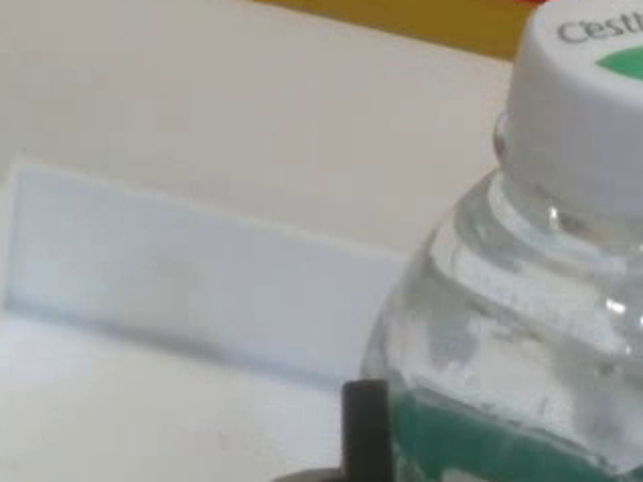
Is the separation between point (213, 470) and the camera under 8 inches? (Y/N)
N
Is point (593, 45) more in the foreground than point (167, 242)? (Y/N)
Y
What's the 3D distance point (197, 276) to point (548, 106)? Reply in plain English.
Just about 13.6 inches.
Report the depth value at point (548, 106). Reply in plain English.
Point (548, 106) sits about 6.0 inches away.
